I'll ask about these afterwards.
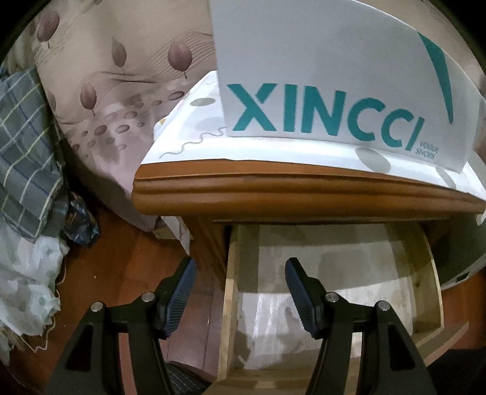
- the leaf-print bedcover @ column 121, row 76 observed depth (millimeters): 304
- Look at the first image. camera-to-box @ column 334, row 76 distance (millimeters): 84
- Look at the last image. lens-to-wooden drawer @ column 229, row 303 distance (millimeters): 202
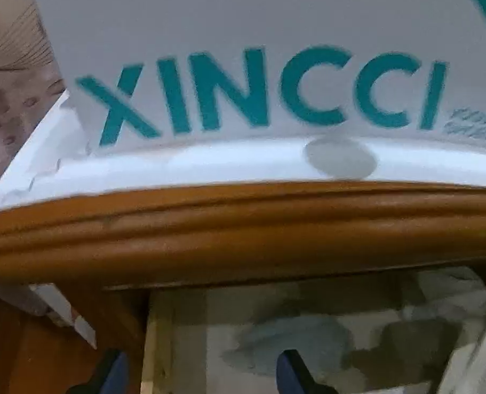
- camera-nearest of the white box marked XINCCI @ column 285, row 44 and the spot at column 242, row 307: white box marked XINCCI @ column 285, row 44
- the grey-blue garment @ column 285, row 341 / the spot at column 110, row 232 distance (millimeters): 231
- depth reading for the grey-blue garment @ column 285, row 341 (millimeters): 291
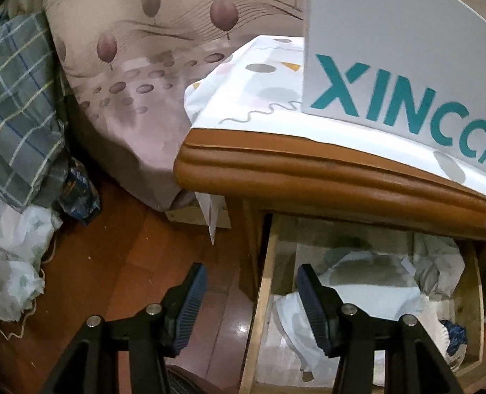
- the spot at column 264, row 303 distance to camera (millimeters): 203
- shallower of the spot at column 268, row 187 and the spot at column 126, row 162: spot at column 268, row 187
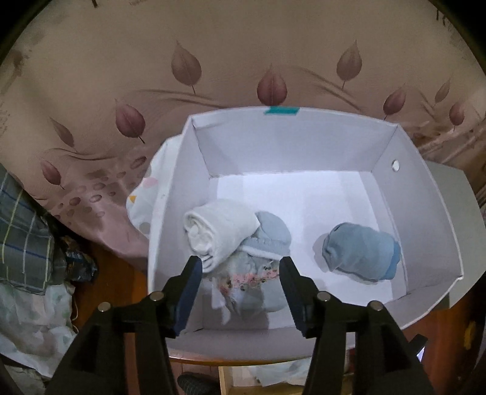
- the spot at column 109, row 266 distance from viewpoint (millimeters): 712
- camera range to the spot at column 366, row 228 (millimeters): 179
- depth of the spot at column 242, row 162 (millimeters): 262
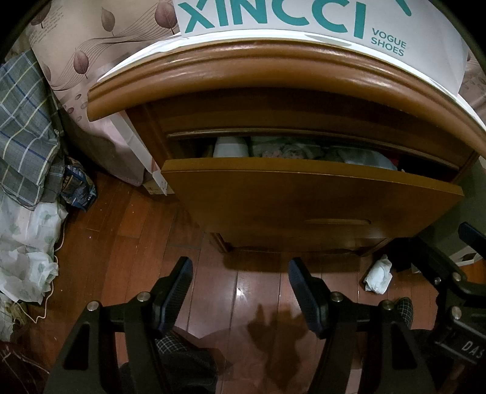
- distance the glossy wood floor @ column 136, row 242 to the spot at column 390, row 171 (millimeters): 659
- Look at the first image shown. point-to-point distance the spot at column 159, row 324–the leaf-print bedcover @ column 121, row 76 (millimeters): 521
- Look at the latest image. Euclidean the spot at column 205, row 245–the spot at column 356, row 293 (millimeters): 432
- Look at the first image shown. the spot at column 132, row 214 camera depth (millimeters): 550
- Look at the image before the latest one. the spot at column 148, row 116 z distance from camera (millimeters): 313
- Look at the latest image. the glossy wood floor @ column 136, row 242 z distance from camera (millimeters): 550
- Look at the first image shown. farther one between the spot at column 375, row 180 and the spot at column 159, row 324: spot at column 375, row 180
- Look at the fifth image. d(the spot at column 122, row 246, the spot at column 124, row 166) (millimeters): 273
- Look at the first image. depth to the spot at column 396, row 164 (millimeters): 105
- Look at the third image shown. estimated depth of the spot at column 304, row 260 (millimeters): 293
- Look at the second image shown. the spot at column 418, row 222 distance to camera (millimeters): 119
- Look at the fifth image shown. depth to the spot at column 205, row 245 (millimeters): 504
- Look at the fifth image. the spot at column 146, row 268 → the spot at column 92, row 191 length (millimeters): 515
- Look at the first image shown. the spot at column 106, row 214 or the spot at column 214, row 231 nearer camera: spot at column 214, row 231
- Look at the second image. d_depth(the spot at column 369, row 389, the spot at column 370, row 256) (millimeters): 126
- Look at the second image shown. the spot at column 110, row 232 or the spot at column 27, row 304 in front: spot at column 110, row 232
